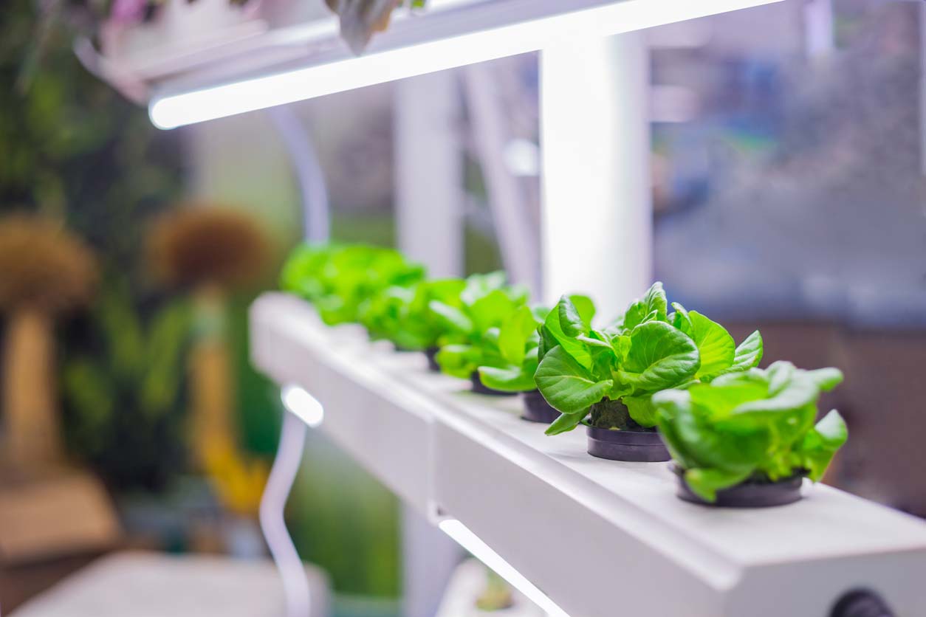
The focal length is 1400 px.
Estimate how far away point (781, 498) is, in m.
0.621
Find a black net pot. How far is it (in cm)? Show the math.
Location: (746, 493)
Edges: (676, 492), (800, 493)
Span in the image = √((800 − 676)² + (493 − 492)²) = 124 px
Actual span ≈ 5.5 cm
Distance from the camera = focal length × actual span / span in the image = 1400 × 5.5 / 124 = 62.1 cm
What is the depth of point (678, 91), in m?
2.787
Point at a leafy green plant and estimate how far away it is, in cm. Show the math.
Location: (630, 360)
Edges: (534, 376), (760, 336)
Span in the image = √((760 − 534)² + (376 − 336)²) = 230 px
Actual span ≈ 11.2 cm
Distance from the camera = focal length × actual span / span in the image = 1400 × 11.2 / 230 = 68.2 cm
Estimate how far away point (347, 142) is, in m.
2.964
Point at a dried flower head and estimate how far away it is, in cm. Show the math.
Location: (208, 247)
Edges: (148, 244), (269, 250)
Span in the image = √((269 − 148)² + (250 − 244)²) = 121 px
Actual span ≈ 25.9 cm
Distance from the camera = focal length × actual span / span in the image = 1400 × 25.9 / 121 = 299.7 cm
